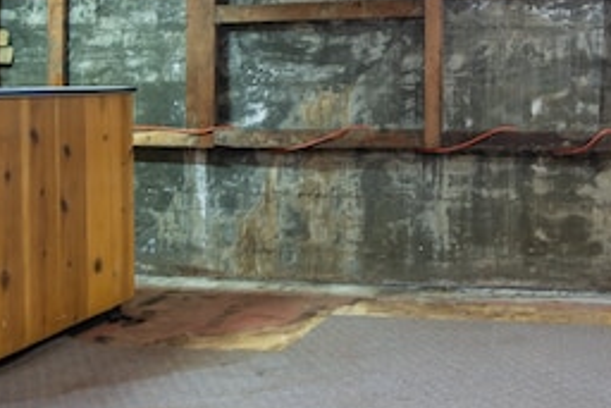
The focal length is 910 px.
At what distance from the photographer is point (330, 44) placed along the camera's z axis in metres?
5.02

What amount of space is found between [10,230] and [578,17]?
3044mm

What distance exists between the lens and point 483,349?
3761 millimetres

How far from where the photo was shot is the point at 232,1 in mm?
5088

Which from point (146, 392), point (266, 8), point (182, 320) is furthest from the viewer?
point (266, 8)

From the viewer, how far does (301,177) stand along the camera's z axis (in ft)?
16.8

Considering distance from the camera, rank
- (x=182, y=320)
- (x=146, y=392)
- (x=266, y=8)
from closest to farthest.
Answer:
(x=146, y=392) → (x=182, y=320) → (x=266, y=8)

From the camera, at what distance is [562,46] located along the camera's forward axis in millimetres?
4778

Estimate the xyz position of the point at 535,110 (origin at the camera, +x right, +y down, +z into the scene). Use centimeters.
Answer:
(121, -50, 483)

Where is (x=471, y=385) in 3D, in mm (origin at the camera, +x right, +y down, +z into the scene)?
(583, 634, 3297)

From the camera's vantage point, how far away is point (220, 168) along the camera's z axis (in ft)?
17.0

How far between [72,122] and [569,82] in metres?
2.57

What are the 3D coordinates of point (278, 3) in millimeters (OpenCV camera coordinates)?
(-154, -1120, 5022)

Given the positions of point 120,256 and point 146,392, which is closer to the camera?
point 146,392

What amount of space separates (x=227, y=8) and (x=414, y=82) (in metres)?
1.11

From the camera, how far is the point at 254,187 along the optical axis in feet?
17.0

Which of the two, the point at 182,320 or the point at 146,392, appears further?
the point at 182,320

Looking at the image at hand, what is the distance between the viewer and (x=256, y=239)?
519 centimetres

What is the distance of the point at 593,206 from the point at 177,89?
2354mm

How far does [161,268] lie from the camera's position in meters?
5.32

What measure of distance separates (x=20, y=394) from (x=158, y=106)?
2.38 meters

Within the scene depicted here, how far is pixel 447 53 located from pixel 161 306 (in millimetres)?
2008
